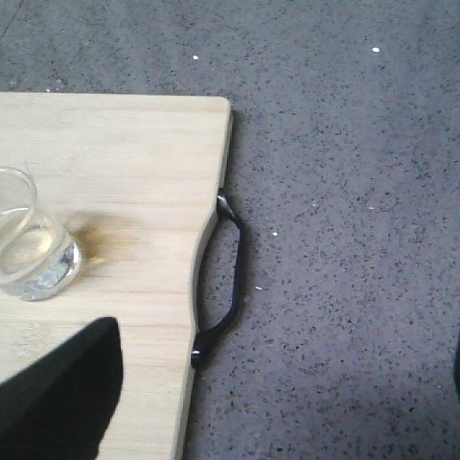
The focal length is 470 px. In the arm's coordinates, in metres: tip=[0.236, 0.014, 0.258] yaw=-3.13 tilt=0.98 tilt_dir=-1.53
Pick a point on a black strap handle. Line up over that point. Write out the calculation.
Black strap handle: pixel (206, 339)
Where the gripper would land: (315, 452)
Gap right in the image: about -0.054 m
Gap up in the image: about 0.054 m
Image right, in the arm's axes = (cos(yaw), sin(yaw)) = (cos(-3.13), sin(-3.13)) = (-1.000, -0.012)
Image up, in the arm's axes = (-sin(yaw), cos(yaw)) = (0.012, -1.000)
Move = gap right * image right + gap up * image up = -0.054 * (-1.000, -0.012) + 0.054 * (0.012, -1.000) = (0.055, -0.053) m
Goal = tip + move = (0.236, 0.014) + (0.055, -0.053) = (0.291, -0.039) m
Distance to move = sqrt(0.055^2 + (-0.053)^2) = 0.076 m
Lined up already (within 0.02 m)? 0.076 >= 0.02, so no
